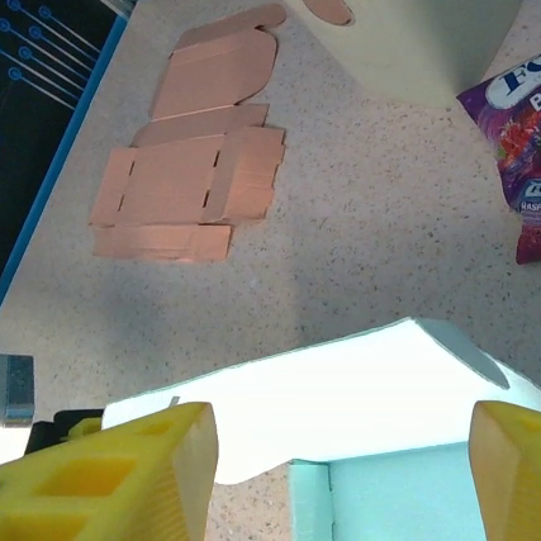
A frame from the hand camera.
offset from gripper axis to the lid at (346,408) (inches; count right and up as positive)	[0.1, -3.7]
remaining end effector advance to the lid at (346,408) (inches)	3.9
